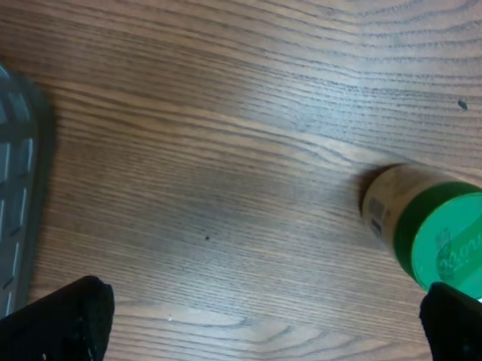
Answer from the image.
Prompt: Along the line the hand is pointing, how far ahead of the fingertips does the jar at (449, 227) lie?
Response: Close to 75 millimeters.

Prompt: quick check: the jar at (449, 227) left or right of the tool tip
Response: Right!

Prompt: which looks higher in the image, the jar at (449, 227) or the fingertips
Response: In the image, the jar at (449, 227) appears higher than the fingertips.

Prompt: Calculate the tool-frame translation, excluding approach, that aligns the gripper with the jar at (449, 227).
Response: Go 100 millimeters to the right and 26 millimeters down.

